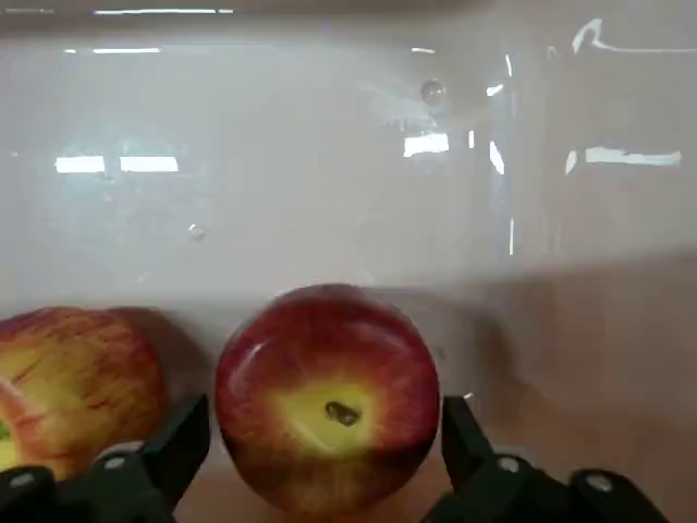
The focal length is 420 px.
The camera sees pixel (106, 61) at a depth of 175 millimeters.
The distance separating pixel (303, 486) and pixel (557, 381) is roughly 127 millimeters.
Between pixel (303, 486) and pixel (462, 183), the greater distance from the camera belongs to pixel (462, 183).
The distance from the camera to pixel (557, 381) comes out to 188 millimeters.
The actual distance between pixel (157, 226) and pixel (174, 339) is close to 50 millimeters.
The image puts pixel (157, 226) at a depth of 182 millimeters.
Along the camera's viewing axis, pixel (174, 339) is 186 millimeters out.
